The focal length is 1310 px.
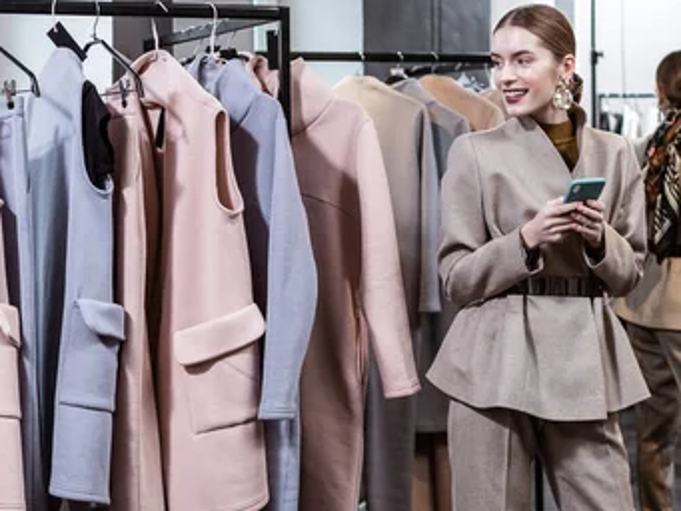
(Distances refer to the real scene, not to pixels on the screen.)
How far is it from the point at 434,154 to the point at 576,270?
0.87 m

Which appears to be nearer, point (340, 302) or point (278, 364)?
point (278, 364)

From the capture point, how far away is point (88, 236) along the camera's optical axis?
2.30 meters

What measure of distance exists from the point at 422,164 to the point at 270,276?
38.1 inches

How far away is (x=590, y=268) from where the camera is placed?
255 centimetres

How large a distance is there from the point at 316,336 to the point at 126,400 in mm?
674

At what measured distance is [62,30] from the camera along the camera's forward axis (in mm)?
2485

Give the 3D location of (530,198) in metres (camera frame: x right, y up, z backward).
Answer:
(0.38, 0.11, -2.63)

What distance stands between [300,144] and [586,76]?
77cm

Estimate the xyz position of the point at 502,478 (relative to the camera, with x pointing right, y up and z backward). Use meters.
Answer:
(0.32, -0.44, -2.60)

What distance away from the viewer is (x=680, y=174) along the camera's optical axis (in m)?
3.18

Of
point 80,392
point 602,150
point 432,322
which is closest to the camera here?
point 80,392

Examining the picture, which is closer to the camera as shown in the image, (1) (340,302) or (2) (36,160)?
(2) (36,160)

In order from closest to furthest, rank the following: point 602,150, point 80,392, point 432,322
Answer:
point 80,392, point 602,150, point 432,322

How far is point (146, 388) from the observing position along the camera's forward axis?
95.0 inches

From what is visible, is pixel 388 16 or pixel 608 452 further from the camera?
pixel 388 16

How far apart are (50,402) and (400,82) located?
1.46 m

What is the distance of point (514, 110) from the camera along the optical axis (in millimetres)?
2659

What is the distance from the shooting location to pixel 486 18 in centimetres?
339

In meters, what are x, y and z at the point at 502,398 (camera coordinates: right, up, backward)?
(0.32, -0.28, -2.55)

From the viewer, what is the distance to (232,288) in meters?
2.46

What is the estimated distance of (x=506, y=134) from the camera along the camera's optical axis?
267cm

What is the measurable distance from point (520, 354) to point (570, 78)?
58 centimetres
